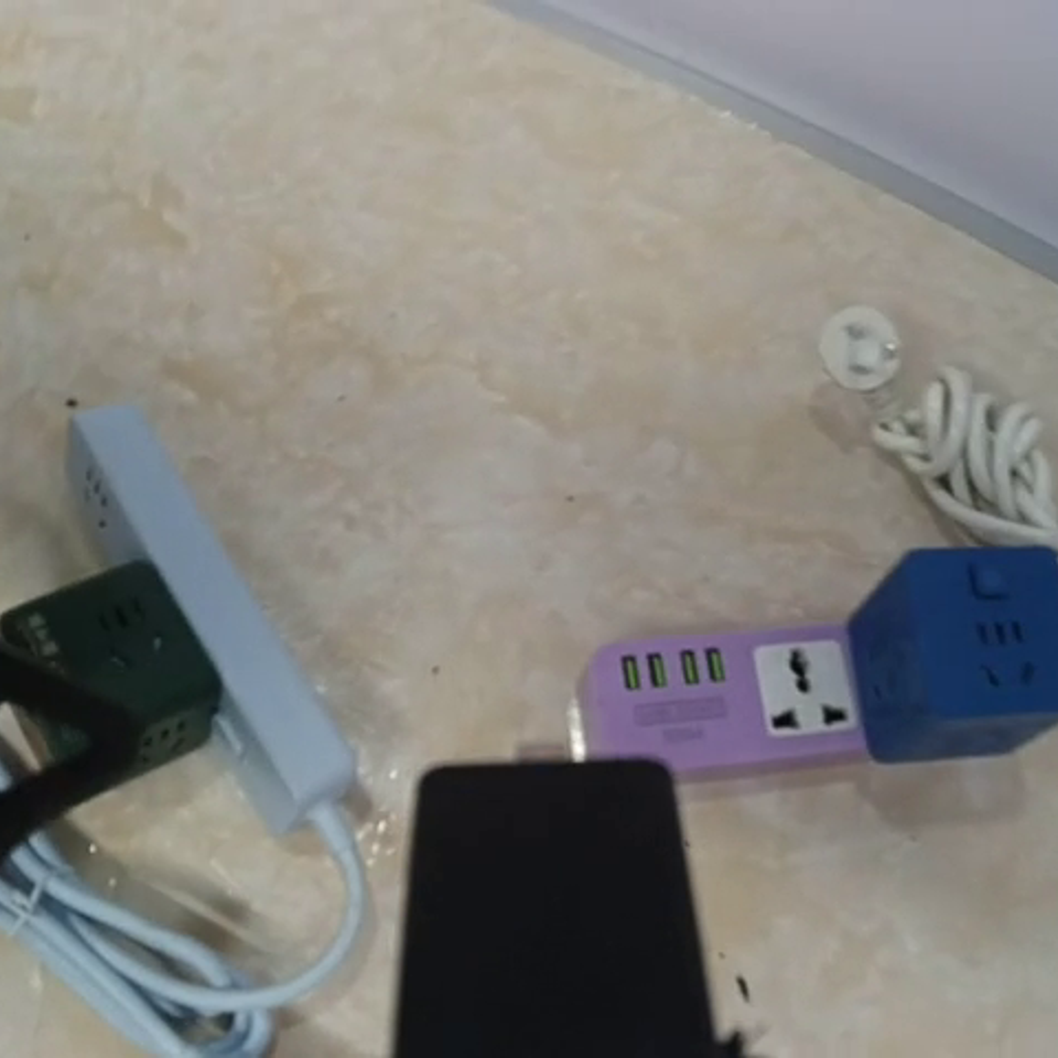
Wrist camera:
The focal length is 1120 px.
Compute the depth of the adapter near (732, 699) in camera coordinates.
39.6 cm.
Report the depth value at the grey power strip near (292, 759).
35.7 cm.
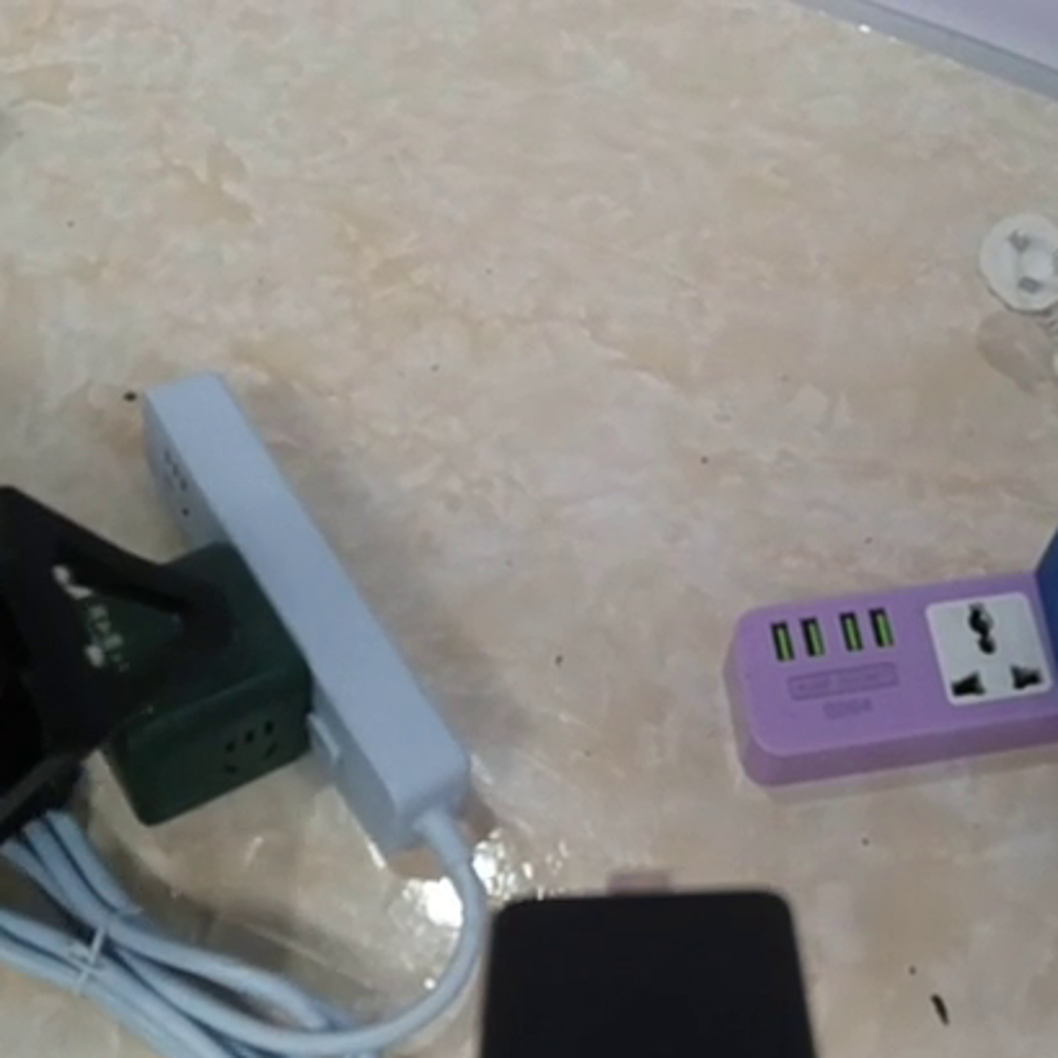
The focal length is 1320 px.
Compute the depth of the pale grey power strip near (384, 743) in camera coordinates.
36.8 cm.
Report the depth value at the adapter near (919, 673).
39.5 cm.
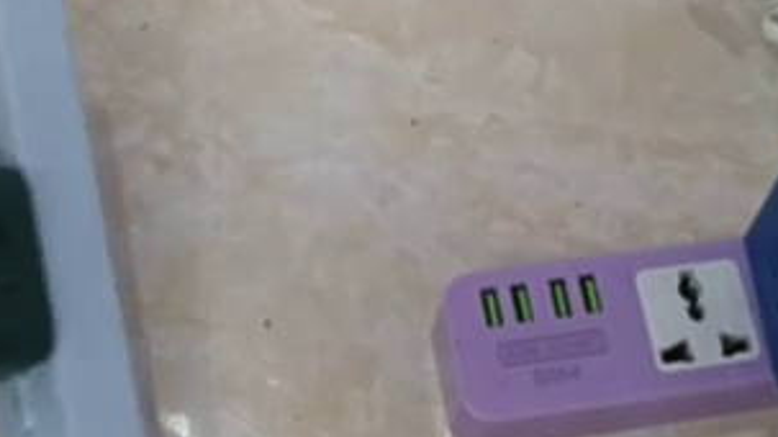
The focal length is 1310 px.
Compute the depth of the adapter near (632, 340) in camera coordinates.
39.2 cm.
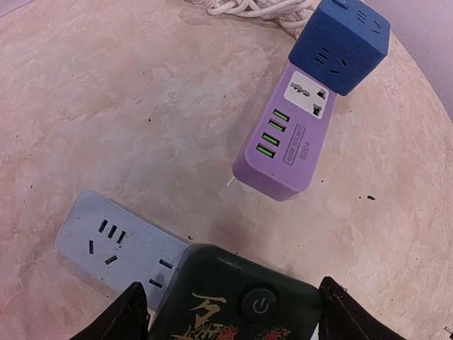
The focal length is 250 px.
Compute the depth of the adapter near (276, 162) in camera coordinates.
15.7 cm.
